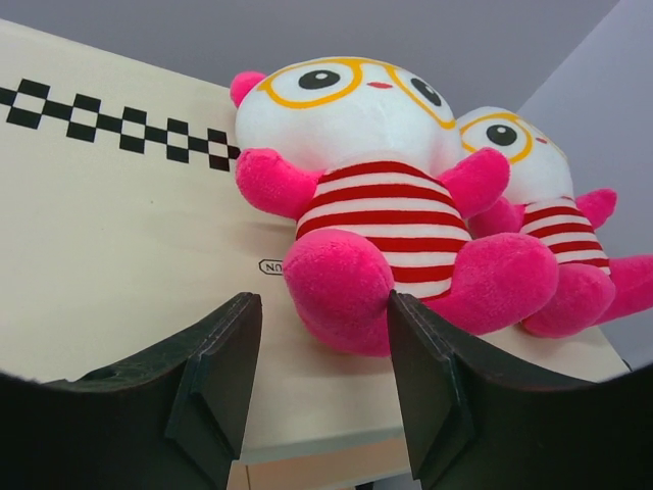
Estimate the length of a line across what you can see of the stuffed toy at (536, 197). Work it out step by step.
True size ≈ 17.5 cm
Edge pixels: (487, 107), (605, 322)
Apparent size = sqrt((605 - 487)^2 + (322 - 107)^2) = 245 px
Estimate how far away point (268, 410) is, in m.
0.159
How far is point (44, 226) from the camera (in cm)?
16.5
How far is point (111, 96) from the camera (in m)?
0.233
